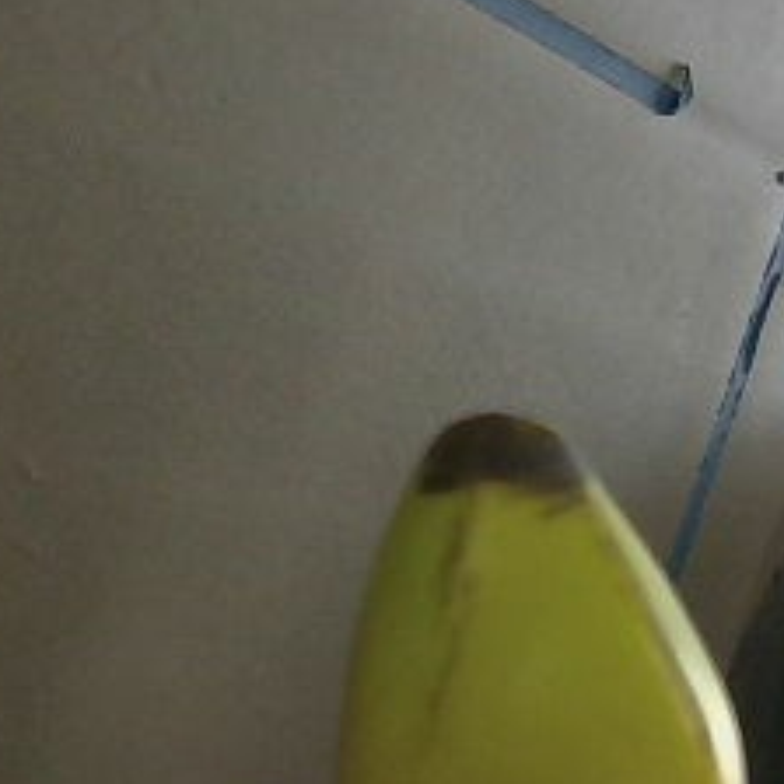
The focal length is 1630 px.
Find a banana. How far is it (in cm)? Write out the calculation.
Location: (540, 733)
Opposite edges: (348, 705), (726, 705)
Size in the image = 726 − 348 = 378 px
Physical size ≈ 3.4 cm
Depth = focal length × physical size ÷ size in the image = 1630 × 3.4 ÷ 378 = 14.7 cm
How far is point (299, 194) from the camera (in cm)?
44.3
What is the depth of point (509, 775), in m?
0.137
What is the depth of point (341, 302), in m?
0.462
